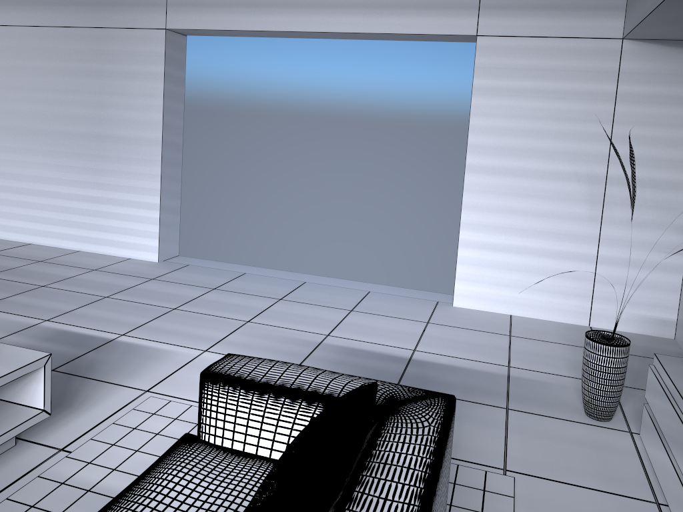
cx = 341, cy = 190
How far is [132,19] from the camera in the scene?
18.2 ft

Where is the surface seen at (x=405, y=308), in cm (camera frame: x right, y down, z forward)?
(52, 96, 478)

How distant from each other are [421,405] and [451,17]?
3544 mm

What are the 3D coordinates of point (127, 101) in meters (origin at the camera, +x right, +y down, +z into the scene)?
(-2.06, -0.86, 5.66)

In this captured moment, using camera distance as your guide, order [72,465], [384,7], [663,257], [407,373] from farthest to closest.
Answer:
[384,7]
[663,257]
[407,373]
[72,465]

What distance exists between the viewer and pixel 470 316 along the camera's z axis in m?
4.69

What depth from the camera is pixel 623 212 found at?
448 centimetres

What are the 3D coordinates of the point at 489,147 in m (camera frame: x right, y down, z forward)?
(1.19, -0.35, 4.72)

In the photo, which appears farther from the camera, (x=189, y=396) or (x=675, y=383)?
(x=189, y=396)

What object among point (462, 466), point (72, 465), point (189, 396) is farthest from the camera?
point (189, 396)

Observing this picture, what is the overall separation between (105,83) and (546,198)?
165 inches

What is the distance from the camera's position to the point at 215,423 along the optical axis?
2069 mm

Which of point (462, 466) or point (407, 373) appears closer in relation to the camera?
point (462, 466)

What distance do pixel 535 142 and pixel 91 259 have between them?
4.22 meters

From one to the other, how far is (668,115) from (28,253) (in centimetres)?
577

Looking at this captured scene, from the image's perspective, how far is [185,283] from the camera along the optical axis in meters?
5.08

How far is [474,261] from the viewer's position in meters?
4.84

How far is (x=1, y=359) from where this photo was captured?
95.9 inches

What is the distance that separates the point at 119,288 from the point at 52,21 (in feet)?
9.43

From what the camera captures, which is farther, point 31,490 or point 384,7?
point 384,7

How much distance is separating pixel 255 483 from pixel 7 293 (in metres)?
3.47

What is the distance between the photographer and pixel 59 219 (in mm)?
6011

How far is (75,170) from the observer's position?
590cm
